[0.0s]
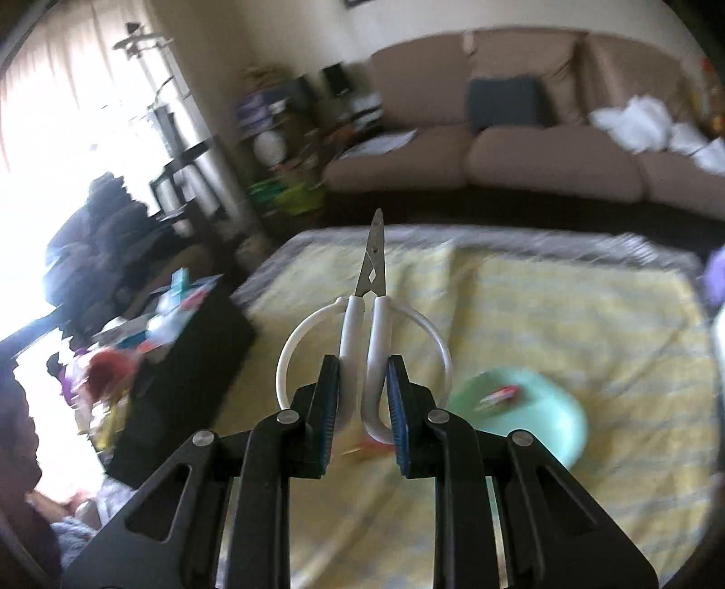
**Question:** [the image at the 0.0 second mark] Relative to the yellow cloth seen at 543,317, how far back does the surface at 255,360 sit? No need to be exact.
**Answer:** ~11 cm

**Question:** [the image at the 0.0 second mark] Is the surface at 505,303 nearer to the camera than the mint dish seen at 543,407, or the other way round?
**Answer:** the mint dish seen at 543,407

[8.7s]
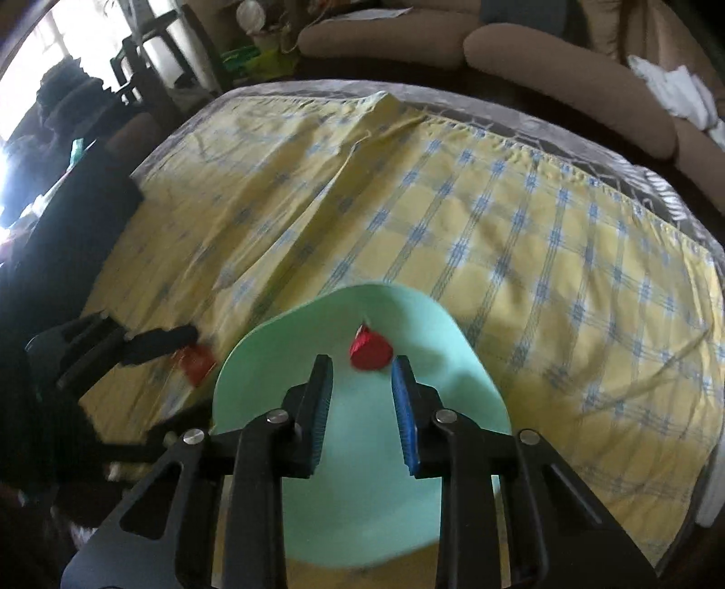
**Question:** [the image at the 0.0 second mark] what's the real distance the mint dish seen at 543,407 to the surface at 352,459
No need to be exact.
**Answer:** ~19 cm

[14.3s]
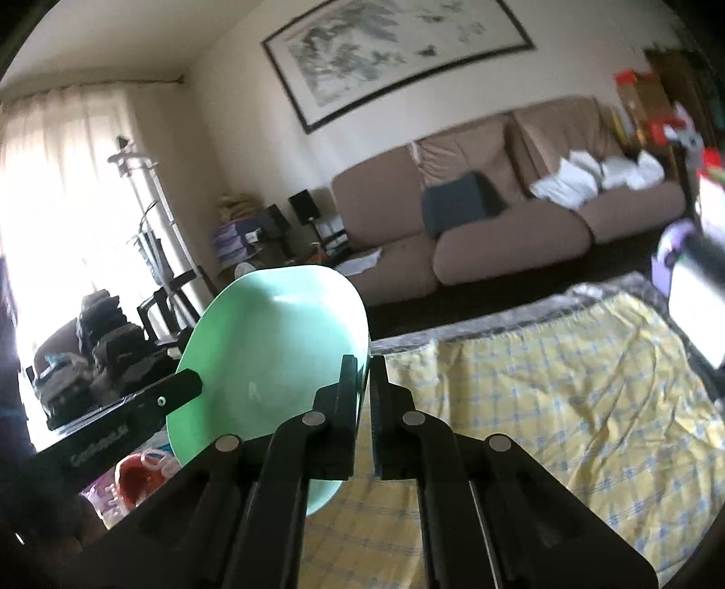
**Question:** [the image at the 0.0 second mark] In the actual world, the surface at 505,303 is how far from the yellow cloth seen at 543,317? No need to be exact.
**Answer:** ~6 cm

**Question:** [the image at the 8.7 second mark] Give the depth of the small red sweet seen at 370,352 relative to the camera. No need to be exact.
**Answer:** ~14 cm

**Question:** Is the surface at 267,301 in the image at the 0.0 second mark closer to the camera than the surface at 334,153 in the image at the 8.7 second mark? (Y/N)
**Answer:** N

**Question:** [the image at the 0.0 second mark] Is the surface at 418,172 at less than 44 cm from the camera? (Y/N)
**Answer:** N

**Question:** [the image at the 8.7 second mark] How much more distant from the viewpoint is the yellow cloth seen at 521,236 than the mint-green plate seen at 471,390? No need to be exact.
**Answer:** ~4 cm

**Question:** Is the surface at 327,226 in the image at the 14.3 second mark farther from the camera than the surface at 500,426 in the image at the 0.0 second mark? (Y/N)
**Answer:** Y

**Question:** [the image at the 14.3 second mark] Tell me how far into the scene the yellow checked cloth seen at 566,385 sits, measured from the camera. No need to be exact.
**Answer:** ~30 cm

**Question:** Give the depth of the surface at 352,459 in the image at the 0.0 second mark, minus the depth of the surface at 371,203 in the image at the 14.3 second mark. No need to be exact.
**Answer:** -136 cm

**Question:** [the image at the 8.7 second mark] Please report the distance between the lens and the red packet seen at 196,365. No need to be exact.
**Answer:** ~15 cm

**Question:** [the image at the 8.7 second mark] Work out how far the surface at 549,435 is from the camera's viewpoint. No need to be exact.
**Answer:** ~11 cm

